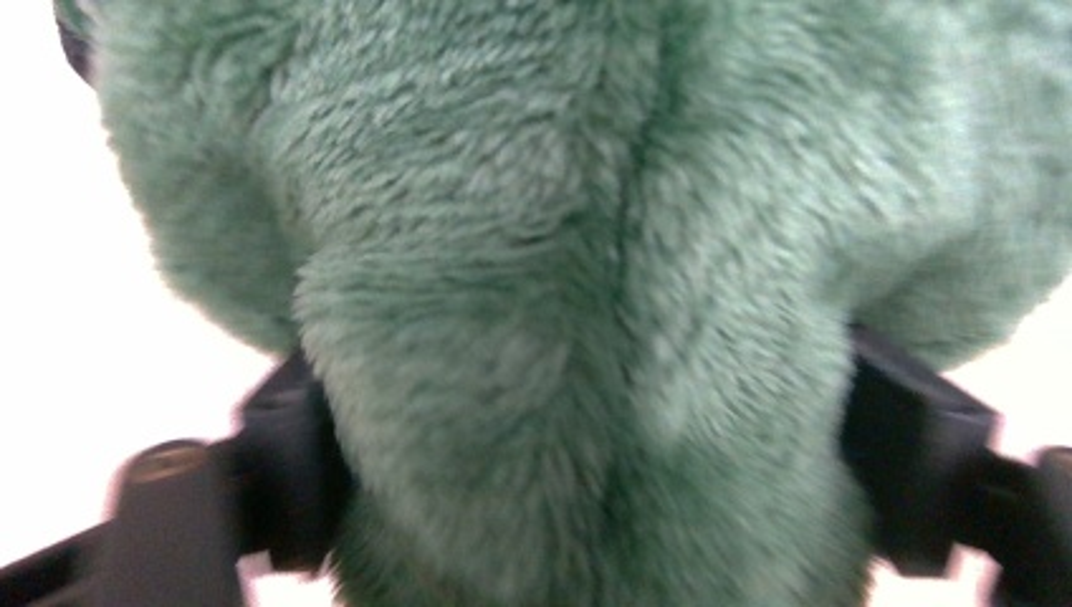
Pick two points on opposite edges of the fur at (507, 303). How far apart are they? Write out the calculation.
True size ≈ 13.2 cm
Edge pixels: (198, 303), (1035, 303)
Size in the image = 1035 - 198 = 837 px
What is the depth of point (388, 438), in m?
0.073
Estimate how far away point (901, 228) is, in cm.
7.1
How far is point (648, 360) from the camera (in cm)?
7.1
